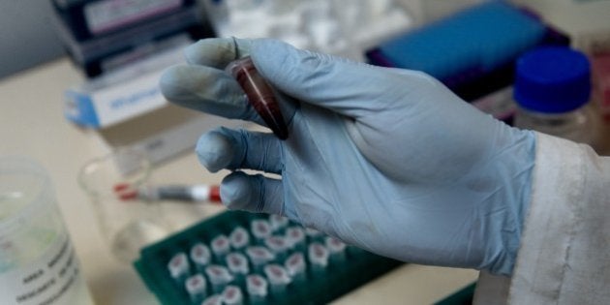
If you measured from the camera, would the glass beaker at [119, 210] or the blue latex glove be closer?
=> The blue latex glove.
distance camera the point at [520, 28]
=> 0.75 metres.
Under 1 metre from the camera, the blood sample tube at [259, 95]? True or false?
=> True.
